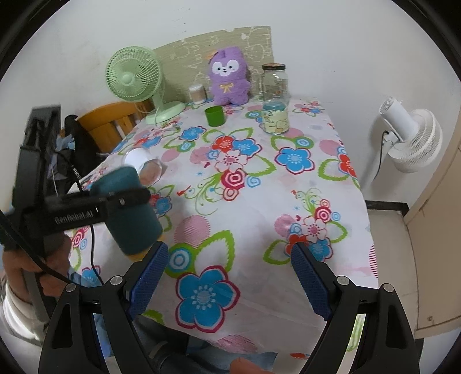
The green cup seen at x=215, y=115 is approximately 2.0in in width.
